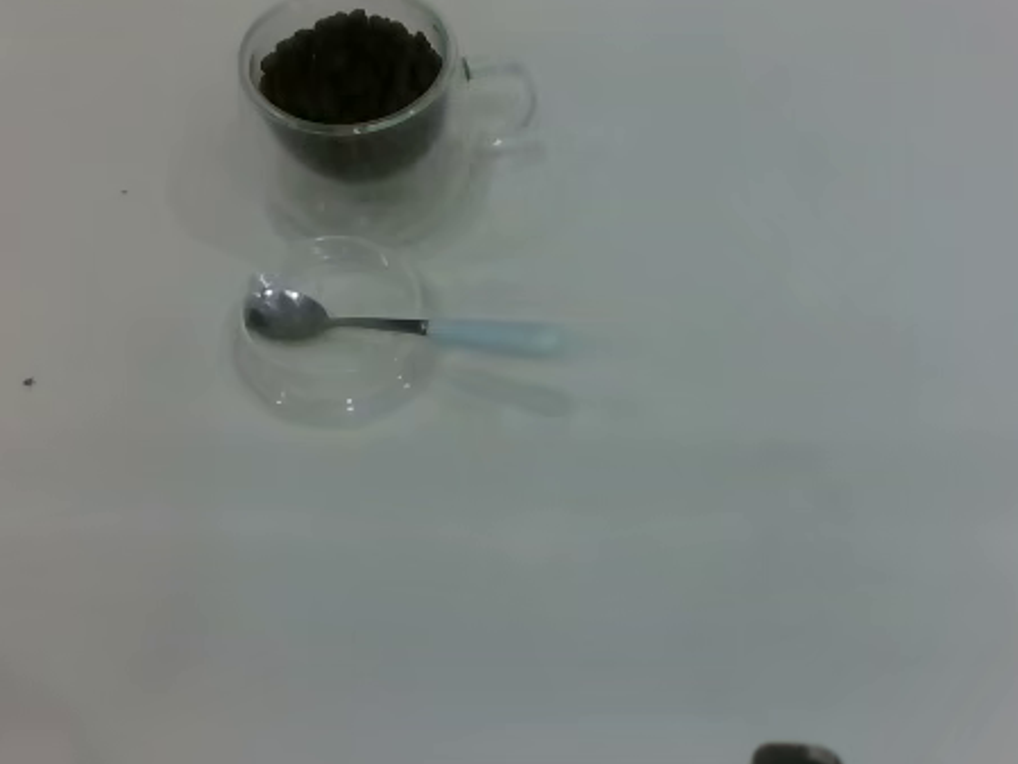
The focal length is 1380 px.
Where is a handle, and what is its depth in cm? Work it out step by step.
Position in the image: (511, 338)
Edge pixels: (427, 333), (560, 341)
Size in pixels = √((560 - 427)² + (341 - 333)²) = 133 px
Actual size ≈ 5.6 cm
Distance = focal length · actual size / size in pixels = 1380 · 5.6 / 133 = 58.1 cm
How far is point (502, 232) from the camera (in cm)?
60.1
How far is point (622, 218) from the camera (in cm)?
60.3
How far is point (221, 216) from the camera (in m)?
0.607
